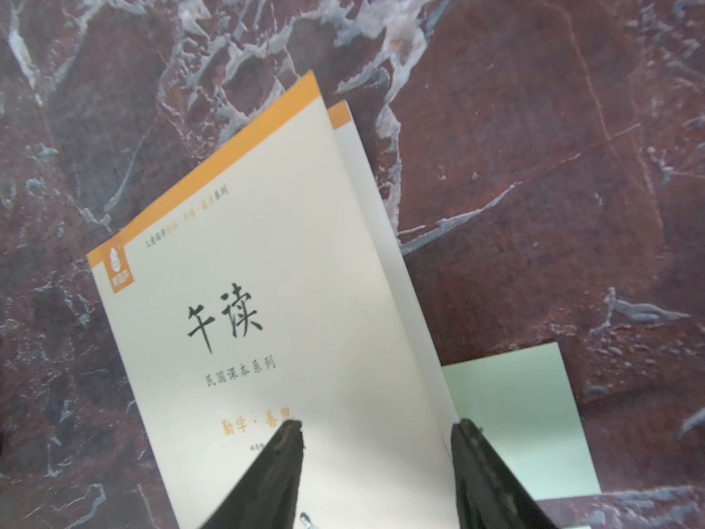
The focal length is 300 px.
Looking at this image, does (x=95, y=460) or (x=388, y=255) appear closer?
(x=388, y=255)

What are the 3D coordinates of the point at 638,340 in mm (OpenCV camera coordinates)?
(96, 24, 91)

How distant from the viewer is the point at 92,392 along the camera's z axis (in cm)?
18.6

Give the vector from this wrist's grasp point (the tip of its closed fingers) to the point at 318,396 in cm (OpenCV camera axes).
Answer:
(-2.2, 0.3, 3.5)

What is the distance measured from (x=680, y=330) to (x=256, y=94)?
17.8 centimetres

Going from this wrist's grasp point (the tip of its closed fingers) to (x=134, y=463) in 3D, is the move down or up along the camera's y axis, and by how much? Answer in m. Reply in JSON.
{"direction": "down", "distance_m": 0.056}

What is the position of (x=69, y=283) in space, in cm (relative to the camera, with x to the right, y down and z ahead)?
(-16.3, 1.0, 18.5)

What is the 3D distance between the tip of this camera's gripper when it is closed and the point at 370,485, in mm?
47

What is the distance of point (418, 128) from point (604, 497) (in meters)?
0.141

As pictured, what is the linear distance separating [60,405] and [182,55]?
0.676ft

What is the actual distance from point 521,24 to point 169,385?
21.3 centimetres

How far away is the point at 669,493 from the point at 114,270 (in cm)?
25.4

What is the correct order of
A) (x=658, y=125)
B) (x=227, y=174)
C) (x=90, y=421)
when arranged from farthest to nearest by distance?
(x=90, y=421) > (x=227, y=174) > (x=658, y=125)

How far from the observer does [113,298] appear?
0.561 feet

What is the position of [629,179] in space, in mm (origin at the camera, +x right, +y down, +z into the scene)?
(90, -26, 89)

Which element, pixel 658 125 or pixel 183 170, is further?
pixel 183 170

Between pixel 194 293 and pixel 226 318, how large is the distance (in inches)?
0.82

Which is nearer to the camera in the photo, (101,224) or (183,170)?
(183,170)

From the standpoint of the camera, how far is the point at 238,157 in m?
0.137

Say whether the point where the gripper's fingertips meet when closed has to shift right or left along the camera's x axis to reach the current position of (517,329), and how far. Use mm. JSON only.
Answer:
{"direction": "right", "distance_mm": 53}

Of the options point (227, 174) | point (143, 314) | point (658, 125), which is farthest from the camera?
point (143, 314)

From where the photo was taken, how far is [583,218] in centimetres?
9.4

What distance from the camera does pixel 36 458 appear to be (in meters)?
0.210

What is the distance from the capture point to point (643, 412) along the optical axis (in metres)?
0.092

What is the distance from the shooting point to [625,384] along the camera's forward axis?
0.307 feet

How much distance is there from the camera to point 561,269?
0.098 m

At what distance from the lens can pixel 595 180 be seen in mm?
92
